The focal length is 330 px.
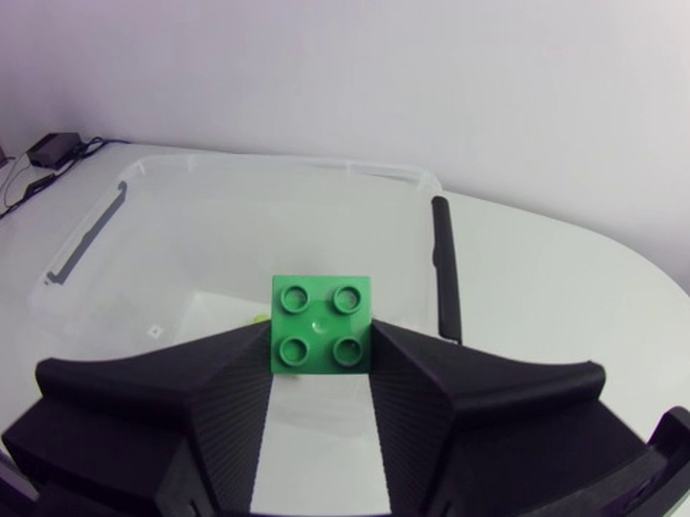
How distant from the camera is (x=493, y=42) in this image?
0.323 meters

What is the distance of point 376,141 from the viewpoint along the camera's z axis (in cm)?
49.8

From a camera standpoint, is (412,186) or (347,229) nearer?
(412,186)

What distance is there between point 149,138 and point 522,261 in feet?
2.606

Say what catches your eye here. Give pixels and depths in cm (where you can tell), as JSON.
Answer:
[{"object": "green four-stud brick", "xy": [320, 323], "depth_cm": 9.7}, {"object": "clear plastic container", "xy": [267, 200]}]

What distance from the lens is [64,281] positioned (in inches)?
7.37

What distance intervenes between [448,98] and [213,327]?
42.9cm

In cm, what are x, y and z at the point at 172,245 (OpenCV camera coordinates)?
(-18.8, -1.2, 32.2)

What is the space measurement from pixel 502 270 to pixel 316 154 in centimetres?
35.8

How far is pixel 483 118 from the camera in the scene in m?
0.411

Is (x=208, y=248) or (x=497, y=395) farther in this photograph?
(x=208, y=248)

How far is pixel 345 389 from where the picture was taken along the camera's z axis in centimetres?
30.3

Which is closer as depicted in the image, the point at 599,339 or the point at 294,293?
the point at 294,293

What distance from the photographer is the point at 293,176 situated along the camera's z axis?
10.02 inches

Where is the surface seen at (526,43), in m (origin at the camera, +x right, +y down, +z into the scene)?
(0.240, -0.269, 0.306)

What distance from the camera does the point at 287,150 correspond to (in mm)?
561

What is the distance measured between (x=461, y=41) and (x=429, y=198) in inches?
10.91

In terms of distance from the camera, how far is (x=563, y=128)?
372 millimetres
